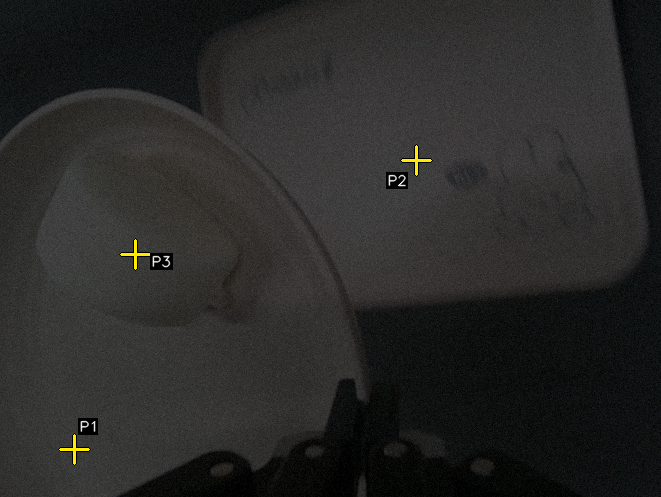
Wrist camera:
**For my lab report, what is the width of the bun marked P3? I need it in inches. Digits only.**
2.4

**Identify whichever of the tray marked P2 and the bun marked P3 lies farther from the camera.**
tray

